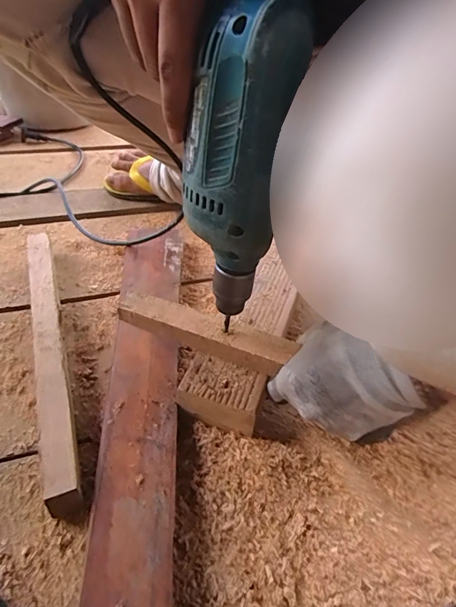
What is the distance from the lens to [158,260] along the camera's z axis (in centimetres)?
52.2

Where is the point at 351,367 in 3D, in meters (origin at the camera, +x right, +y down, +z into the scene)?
(0.090, 0.046, 0.297)

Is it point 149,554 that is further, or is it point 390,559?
point 390,559

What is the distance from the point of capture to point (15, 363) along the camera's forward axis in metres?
0.407

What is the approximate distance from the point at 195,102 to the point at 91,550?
0.957 feet

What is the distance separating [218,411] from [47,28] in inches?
13.54

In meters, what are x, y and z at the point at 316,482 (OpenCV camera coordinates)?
(0.072, 0.146, 0.333)

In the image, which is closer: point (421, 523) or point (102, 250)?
point (421, 523)

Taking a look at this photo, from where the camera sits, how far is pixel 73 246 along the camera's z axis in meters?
0.577

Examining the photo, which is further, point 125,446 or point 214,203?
point 125,446

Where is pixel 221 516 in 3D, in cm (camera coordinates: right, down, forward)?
(-0.5, 16.0, 30.8)

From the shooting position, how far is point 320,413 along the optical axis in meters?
0.311

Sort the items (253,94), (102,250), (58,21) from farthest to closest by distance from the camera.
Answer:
1. (102,250)
2. (58,21)
3. (253,94)

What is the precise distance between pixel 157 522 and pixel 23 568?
0.095 m

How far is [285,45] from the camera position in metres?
0.214

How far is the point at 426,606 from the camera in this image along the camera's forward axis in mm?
275

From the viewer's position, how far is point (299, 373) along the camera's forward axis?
0.317 m

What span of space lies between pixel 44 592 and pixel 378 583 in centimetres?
22.5

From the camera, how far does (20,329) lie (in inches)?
17.58

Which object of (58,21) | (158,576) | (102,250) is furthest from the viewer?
(102,250)

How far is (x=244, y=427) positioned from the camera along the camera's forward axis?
347 millimetres

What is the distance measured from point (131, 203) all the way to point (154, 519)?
505 millimetres

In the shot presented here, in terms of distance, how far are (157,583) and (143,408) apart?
13.2cm
